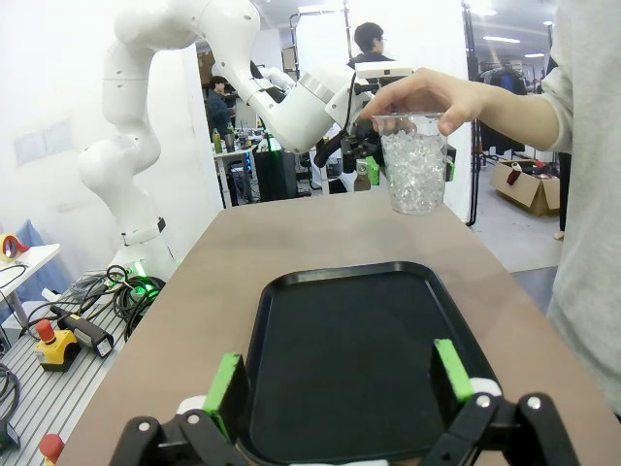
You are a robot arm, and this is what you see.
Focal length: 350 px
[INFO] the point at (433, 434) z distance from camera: 26 cm
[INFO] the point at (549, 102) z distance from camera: 37 cm
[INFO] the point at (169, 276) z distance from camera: 85 cm
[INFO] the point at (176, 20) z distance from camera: 55 cm
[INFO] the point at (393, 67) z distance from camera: 40 cm
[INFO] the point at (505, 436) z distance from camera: 9 cm
